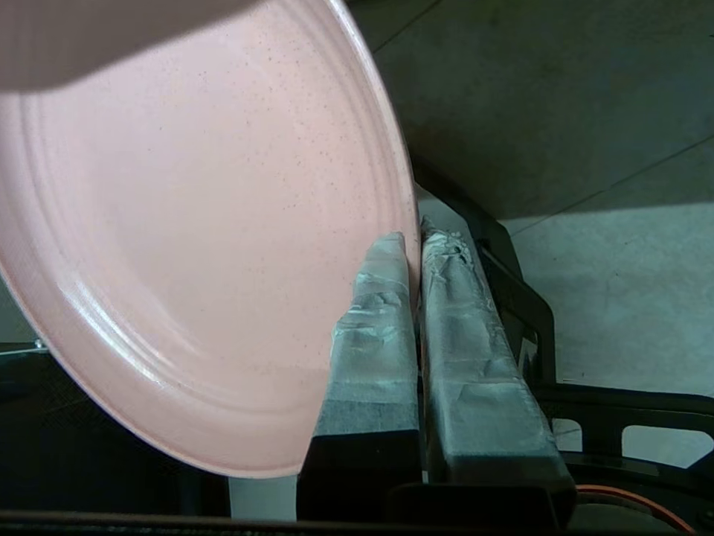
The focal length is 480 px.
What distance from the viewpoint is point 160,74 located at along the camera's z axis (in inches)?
6.83

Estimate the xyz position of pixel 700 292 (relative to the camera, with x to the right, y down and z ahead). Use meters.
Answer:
(0.459, 0.032, 0.618)

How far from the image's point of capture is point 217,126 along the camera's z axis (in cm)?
17.2

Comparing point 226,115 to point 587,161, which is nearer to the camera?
point 226,115

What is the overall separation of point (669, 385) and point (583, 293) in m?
0.187

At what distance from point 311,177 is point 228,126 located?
0.120ft

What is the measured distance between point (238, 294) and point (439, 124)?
57.0 centimetres

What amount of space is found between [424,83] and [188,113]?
57.4 cm

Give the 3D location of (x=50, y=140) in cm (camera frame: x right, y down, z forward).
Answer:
(-12.6, -5.3, 20.1)

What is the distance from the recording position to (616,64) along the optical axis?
0.582 metres

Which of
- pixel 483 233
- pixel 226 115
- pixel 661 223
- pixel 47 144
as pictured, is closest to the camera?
pixel 226 115

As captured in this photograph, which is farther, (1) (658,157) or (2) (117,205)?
(1) (658,157)

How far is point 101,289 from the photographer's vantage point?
0.220m

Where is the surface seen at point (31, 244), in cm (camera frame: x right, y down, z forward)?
(-14.2, -1.0, 21.4)

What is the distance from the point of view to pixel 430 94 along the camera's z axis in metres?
0.688

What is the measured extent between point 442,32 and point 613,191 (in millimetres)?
318

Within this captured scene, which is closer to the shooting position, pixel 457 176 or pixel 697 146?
pixel 697 146

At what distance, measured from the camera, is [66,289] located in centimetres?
21.9

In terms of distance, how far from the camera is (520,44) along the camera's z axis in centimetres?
62.0

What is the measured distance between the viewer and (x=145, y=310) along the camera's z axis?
0.218 metres

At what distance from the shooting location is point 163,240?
0.204 m

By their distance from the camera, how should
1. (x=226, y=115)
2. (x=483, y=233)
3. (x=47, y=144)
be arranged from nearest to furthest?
(x=226, y=115)
(x=47, y=144)
(x=483, y=233)

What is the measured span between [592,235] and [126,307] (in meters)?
0.613
